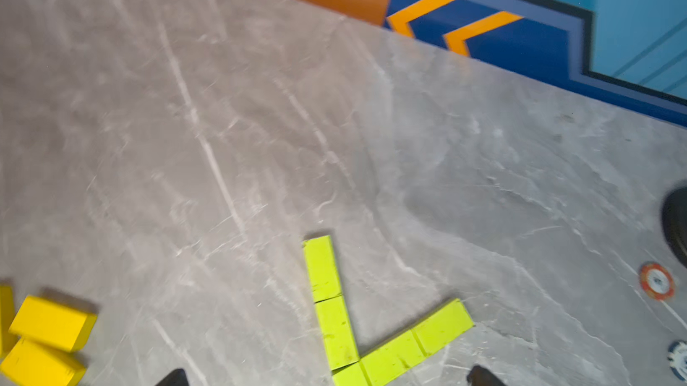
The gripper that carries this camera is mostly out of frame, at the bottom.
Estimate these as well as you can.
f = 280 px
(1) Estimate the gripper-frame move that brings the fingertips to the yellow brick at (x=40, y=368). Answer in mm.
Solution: left 262 millimetres / down 134 millimetres / forward 108 millimetres
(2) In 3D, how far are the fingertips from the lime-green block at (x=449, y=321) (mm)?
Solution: about 238 millimetres
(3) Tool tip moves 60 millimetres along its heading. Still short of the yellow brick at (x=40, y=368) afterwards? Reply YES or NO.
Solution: YES
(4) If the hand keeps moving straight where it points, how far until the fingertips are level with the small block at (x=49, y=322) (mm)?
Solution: about 132 millimetres
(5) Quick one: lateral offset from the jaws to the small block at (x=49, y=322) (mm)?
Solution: left 263 millimetres
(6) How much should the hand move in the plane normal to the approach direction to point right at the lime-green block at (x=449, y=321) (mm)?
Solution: right 122 millimetres / down 128 millimetres
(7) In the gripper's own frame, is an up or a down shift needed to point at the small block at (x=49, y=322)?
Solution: down
